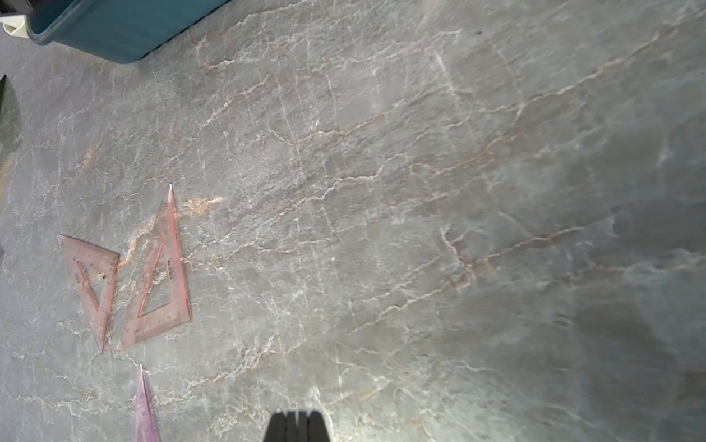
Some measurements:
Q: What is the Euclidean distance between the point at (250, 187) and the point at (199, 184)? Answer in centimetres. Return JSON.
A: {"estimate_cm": 4.4}
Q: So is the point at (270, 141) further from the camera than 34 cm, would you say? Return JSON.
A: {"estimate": false}
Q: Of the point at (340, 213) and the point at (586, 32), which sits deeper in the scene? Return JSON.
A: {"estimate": "point at (340, 213)"}
